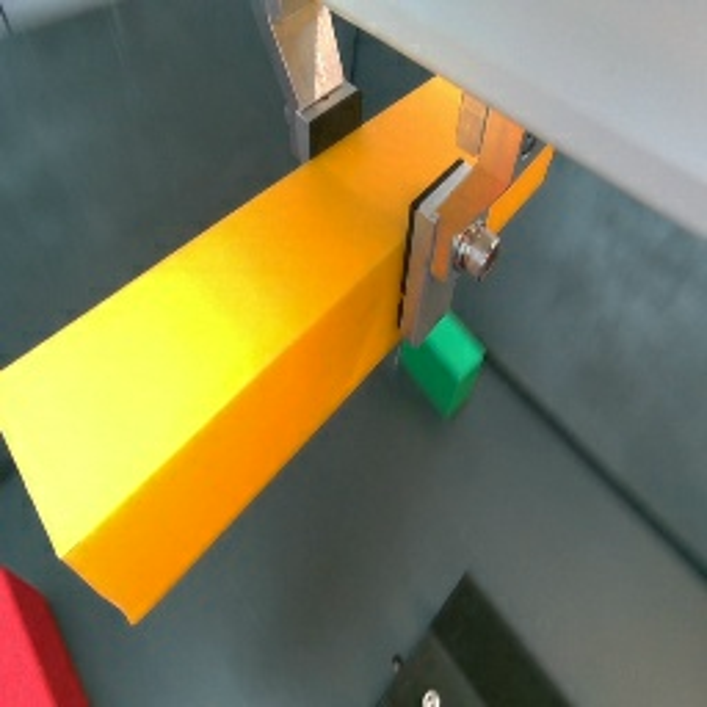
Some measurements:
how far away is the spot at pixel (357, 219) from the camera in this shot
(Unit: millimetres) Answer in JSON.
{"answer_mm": 134}
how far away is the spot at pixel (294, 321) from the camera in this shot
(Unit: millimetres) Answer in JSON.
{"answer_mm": 113}
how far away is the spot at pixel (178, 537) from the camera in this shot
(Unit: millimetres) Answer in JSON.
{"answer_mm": 109}
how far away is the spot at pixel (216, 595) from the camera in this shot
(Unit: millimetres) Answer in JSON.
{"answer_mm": 295}
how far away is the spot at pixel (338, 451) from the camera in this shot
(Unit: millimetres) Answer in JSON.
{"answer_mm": 350}
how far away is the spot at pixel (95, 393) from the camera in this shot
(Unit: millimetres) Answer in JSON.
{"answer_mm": 100}
